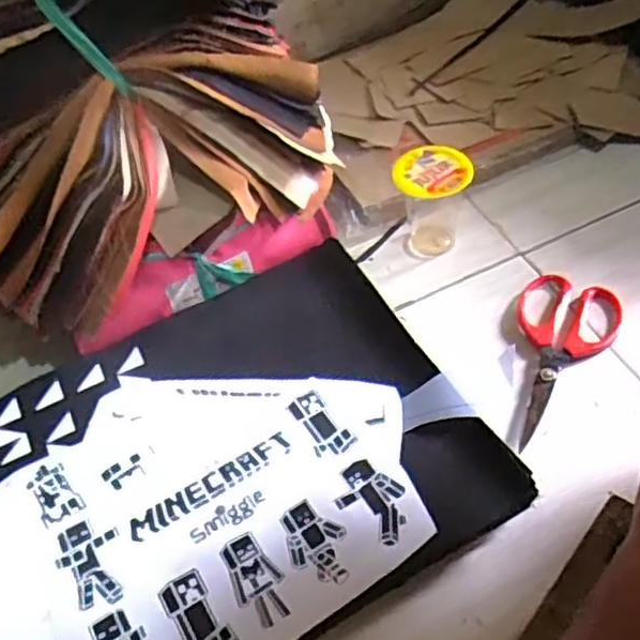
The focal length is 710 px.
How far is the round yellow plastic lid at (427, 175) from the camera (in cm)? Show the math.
Opposite edges: (391, 172), (474, 172)
Actual size ≈ 7.7 cm
Apparent size = 474 − 391 = 83 px
Depth = focal length × actual size / apparent size = 710 × 7.7 / 83 = 65.9 cm
